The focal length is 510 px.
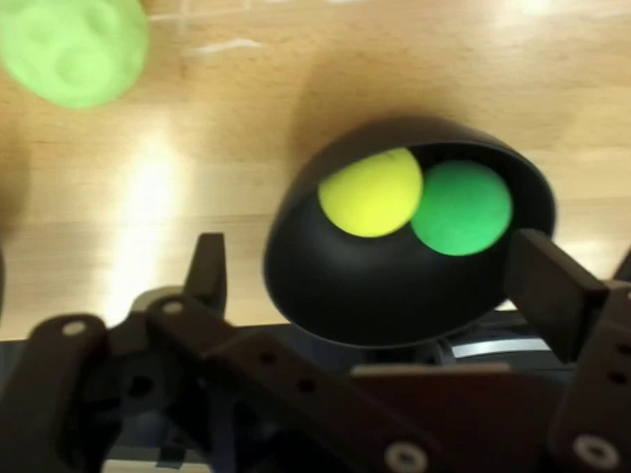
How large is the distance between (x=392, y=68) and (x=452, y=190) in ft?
0.26

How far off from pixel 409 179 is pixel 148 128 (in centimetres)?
15.5

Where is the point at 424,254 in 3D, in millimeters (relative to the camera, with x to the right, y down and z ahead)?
(80, 13, 381)

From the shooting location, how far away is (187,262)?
0.38m

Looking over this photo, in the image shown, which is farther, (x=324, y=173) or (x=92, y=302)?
(x=92, y=302)

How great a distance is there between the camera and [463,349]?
1328 millimetres

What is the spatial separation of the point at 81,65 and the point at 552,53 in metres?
0.25

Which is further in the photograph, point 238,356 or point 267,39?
point 267,39

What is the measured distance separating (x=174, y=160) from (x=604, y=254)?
34.2cm

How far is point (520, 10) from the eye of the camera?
0.914ft

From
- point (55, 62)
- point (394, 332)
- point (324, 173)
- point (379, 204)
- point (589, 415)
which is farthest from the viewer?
point (394, 332)

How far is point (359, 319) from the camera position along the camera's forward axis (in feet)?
1.17

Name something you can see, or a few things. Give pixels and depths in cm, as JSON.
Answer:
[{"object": "green ball", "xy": [461, 208], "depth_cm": 30.0}, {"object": "light-green ball", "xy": [70, 44], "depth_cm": 20.3}, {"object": "yellow ball", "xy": [371, 194], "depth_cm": 28.5}, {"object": "black bowl", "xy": [386, 292], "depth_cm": 37.4}]

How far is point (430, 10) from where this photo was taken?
0.27m

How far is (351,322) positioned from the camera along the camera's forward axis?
1.151 ft

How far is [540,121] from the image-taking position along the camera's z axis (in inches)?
12.88

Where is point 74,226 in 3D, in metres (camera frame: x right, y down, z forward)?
(-0.165, -0.007, 0.340)

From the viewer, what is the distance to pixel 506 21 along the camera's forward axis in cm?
28.1
